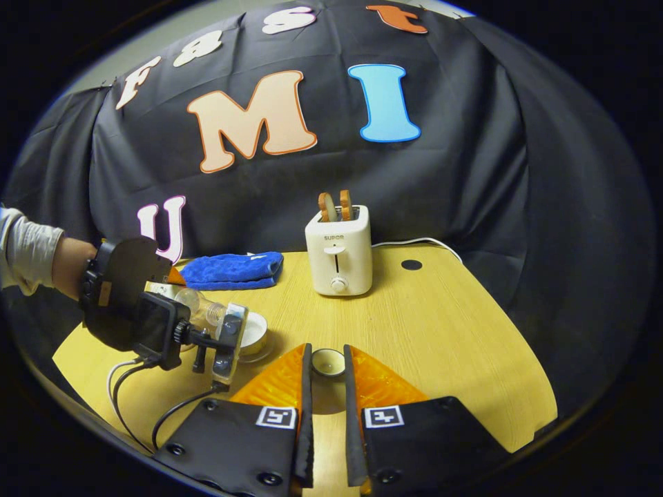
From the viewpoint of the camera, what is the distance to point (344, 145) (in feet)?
1.75

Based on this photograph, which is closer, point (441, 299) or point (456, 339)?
point (456, 339)

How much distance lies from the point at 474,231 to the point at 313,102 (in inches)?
24.37

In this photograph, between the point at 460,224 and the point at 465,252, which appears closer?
the point at 460,224

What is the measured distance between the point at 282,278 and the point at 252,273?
3.09 inches

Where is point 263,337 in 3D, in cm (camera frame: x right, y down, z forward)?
(-10.0, 14.7, 28.9)

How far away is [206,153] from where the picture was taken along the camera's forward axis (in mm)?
555

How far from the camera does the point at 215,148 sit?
546mm

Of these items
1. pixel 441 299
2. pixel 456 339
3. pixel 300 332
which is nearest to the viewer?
pixel 456 339

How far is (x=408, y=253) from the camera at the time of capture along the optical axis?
1.950ft

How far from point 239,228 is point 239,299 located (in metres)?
0.32

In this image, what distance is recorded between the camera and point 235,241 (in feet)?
2.34

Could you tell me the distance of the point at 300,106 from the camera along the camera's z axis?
1.585ft

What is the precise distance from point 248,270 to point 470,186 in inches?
25.26

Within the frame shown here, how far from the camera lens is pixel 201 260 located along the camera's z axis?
0.60 m

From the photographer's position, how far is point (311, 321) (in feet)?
1.23

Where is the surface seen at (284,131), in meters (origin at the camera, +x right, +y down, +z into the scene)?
(-0.129, -0.371, 0.524)
